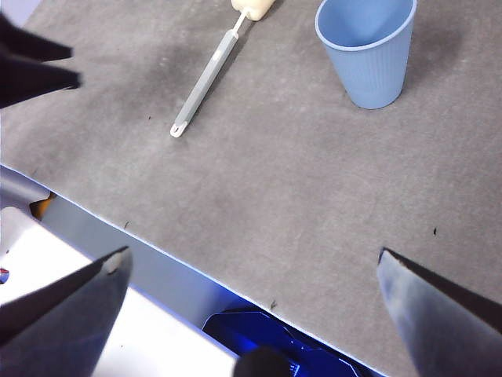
Query: Please give the three-axis offset from the jaws to the grey handle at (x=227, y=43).
A: 1.5 inches to the left / 3.2 inches up / 15.9 inches forward B: 1.5 inches to the right / 3.2 inches down / 15.9 inches forward C: 1.5 inches to the left / 3.2 inches down / 15.9 inches forward D: 1.5 inches to the right / 3.2 inches up / 15.9 inches forward
Result: A
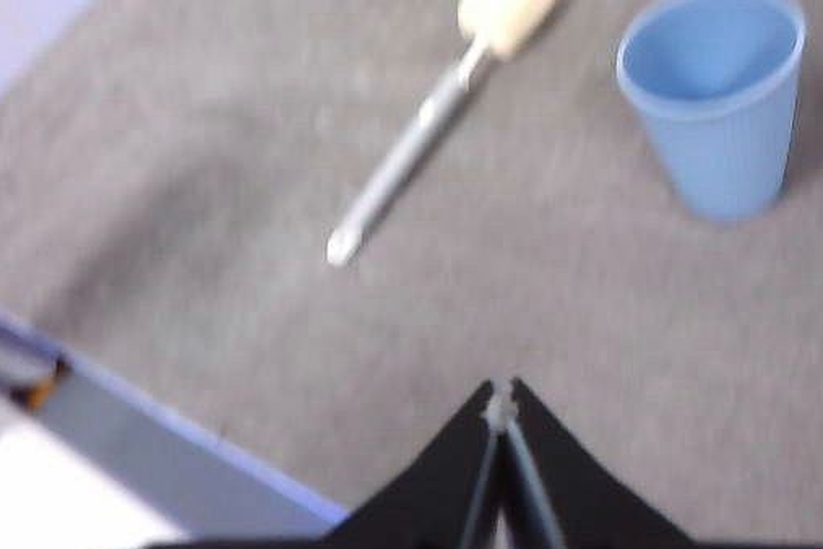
Query: Please give the three-axis offset from the jaws to the cup.
A: 4.2 inches to the left / 1.2 inches up / 10.6 inches forward B: 4.2 inches to the left / 1.2 inches down / 10.6 inches forward C: 4.2 inches to the right / 1.2 inches up / 10.6 inches forward D: 4.2 inches to the right / 1.2 inches down / 10.6 inches forward
Result: C
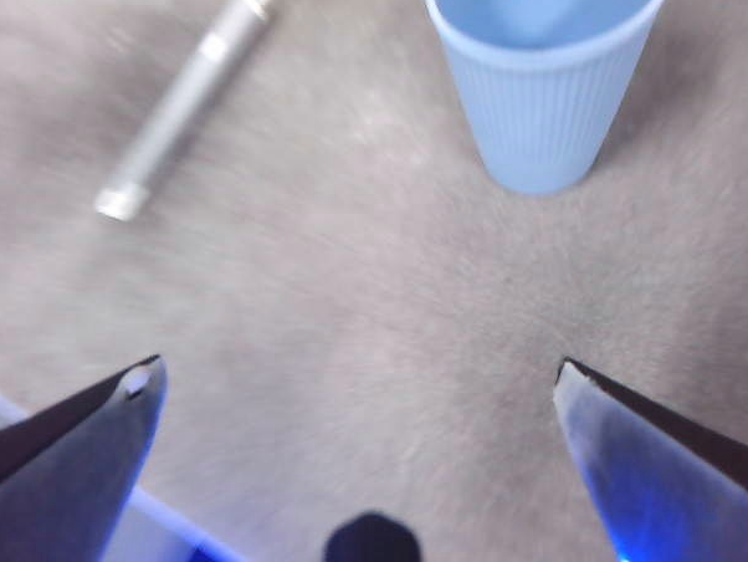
Query: Please give the three-axis offset from the jaws to the cup.
A: 3.4 inches to the right / 2.9 inches down / 6.8 inches forward B: 3.4 inches to the left / 2.9 inches up / 6.8 inches forward C: 3.4 inches to the right / 2.9 inches up / 6.8 inches forward D: 3.4 inches to the left / 2.9 inches down / 6.8 inches forward
Result: C
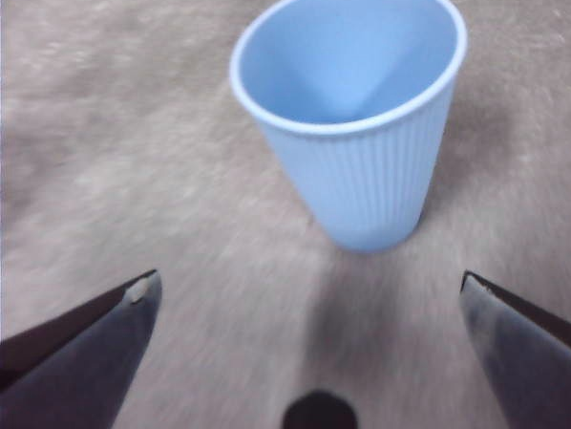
Query: Please give the three-axis offset from the jaws to the cup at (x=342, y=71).
A: 0.5 inches to the right / 2.2 inches down / 3.3 inches forward B: 0.5 inches to the right / 2.2 inches up / 3.3 inches forward
Result: B
